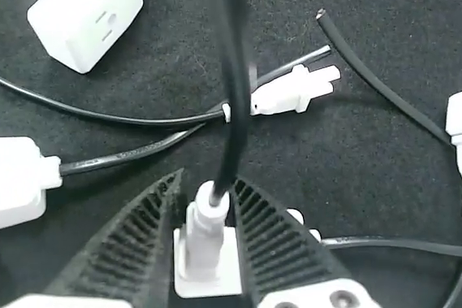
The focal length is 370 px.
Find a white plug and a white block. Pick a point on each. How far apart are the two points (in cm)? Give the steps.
White plug: pixel (206, 258), depth ≈ 12.2 cm
White block: pixel (3, 181), depth ≈ 12.7 cm
Gap across the image ≈ 7.4 cm
Depth gap = 12.7 - 12.2 = 0.5 cm
Distance = sqrt(gap across the image^2 + depth gap^2) = sqrt(7.4^2 + 0.5^2) = 7.4 cm
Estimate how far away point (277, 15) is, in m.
0.187
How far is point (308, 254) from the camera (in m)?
0.089
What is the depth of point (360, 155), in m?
0.169
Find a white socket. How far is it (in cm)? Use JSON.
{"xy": [89, 6], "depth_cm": 14.4}
